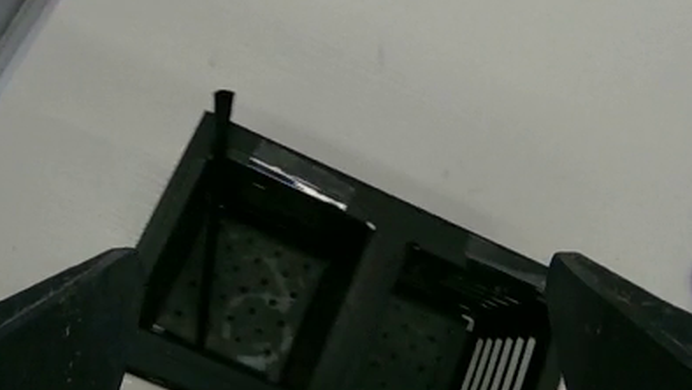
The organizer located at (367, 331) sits 137 millimetres from the gripper's fingertips.
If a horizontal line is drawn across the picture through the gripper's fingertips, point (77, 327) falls below it.
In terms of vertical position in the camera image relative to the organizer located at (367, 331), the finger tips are further up.
